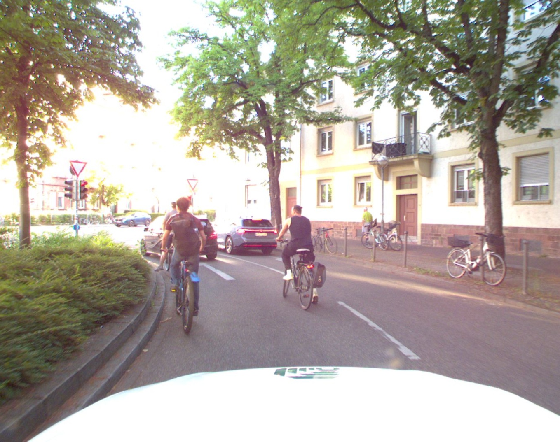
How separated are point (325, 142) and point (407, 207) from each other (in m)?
7.39

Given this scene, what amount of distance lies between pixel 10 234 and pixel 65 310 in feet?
24.1

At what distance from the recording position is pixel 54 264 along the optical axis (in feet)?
21.0

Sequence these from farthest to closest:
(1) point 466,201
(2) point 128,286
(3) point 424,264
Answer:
1. (1) point 466,201
2. (3) point 424,264
3. (2) point 128,286

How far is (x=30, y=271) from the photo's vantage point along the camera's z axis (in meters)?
5.83

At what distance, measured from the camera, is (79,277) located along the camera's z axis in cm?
582

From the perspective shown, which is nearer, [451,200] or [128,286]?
[128,286]

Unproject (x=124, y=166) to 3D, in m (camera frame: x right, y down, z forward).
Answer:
(-19.31, -6.74, 51.00)

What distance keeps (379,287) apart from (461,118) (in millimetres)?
5397

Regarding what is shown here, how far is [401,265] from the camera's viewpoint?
38.1ft

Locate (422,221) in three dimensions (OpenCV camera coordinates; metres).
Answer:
(6.45, 0.01, 17.68)

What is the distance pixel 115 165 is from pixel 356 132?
37.3 meters

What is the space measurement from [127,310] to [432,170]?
1485 cm

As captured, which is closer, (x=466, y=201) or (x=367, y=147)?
(x=466, y=201)

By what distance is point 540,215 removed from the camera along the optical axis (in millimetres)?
12583

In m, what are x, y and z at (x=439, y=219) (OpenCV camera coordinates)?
(6.88, -0.07, 16.76)

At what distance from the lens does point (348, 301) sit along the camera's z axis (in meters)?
7.11

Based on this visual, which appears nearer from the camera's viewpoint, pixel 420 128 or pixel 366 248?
pixel 366 248

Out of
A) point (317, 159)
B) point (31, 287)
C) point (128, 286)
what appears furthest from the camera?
point (317, 159)

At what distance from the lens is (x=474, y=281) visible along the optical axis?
28.5ft

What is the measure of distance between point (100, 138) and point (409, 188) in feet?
157

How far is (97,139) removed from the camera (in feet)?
179

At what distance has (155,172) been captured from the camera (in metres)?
66.0
